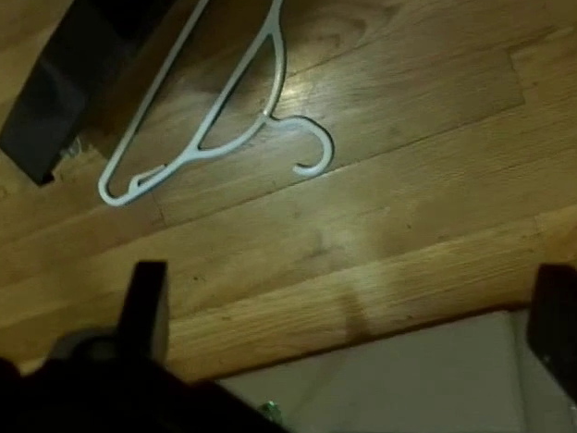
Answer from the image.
Of the surface at (x=302, y=405) and the surface at (x=203, y=150), the one with the larger depth is the surface at (x=203, y=150).
The depth at the surface at (x=384, y=177) is 76 cm.
A string stretched from the surface at (x=173, y=367) to the surface at (x=203, y=150) would measure 30 cm.
From the viewpoint of this photo, the surface at (x=173, y=367) is 90 cm away.
The distance separating the surface at (x=310, y=297) and the surface at (x=441, y=340) is roughly 17 cm.
